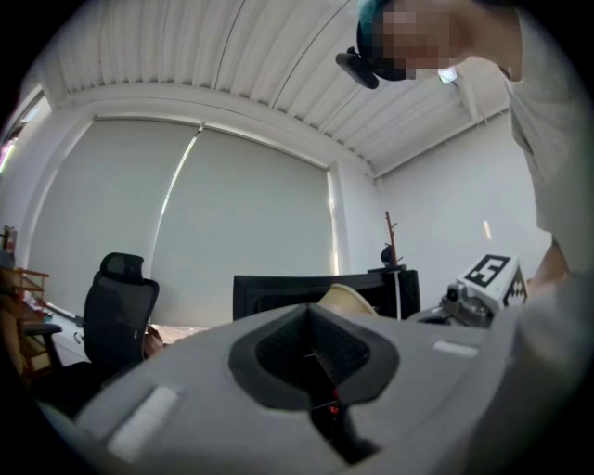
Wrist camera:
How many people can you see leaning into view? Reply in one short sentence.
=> I can see one person.
What's the front-to-back distance from the point at (x=243, y=292) to the point at (x=385, y=156), relative to the camera?
=> Roughly 5.9ft farther from the camera.
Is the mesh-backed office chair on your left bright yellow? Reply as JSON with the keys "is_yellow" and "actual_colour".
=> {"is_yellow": false, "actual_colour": "black"}
Depth reading at the spot at (x=297, y=293)?
=> Its depth is about 0.8ft.
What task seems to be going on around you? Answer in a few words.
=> Someone handling a device with a marker cube
